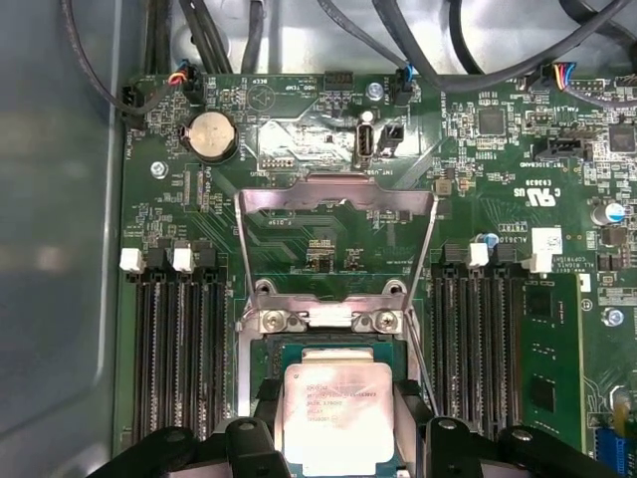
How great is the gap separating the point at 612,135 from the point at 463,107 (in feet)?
0.22

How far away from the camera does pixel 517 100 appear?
175 millimetres

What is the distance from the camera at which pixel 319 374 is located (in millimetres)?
156

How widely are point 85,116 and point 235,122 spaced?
0.191ft

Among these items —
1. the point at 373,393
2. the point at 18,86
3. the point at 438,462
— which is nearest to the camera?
the point at 438,462

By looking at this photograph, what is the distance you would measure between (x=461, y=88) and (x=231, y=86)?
99mm

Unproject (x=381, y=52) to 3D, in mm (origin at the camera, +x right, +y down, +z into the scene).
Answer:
(24, -70, 144)

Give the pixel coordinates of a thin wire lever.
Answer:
(421, 361)

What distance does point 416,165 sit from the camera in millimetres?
172

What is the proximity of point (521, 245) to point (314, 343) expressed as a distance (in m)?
0.10

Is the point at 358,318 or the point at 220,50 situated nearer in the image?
the point at 358,318

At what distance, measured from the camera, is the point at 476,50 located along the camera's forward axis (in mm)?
189

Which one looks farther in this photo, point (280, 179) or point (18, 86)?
point (280, 179)

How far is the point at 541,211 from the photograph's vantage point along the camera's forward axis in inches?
6.71

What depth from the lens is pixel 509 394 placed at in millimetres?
161

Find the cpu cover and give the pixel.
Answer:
[337, 192]

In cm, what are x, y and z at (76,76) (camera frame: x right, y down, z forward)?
(-8.7, -6.1, 14.2)

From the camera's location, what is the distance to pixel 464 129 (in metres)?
0.17

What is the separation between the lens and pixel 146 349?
16.4cm
